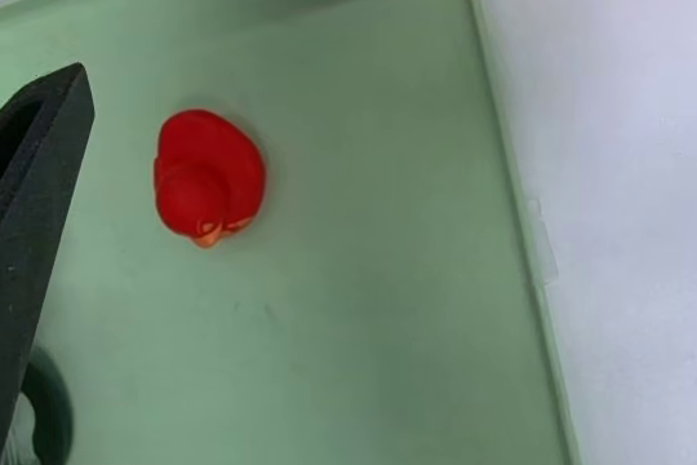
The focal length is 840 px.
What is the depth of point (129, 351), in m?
0.358
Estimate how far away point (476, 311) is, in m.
0.307
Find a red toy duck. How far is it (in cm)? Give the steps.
Position in the image: (207, 172)
Opposite edges: (210, 111), (210, 246)
Size in the image = 246 − 111 = 135 px
Actual size ≈ 5.2 cm
Distance = focal length × actual size ÷ size in the image = 840 × 5.2 ÷ 135 = 32.4 cm
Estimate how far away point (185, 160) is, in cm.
31.9
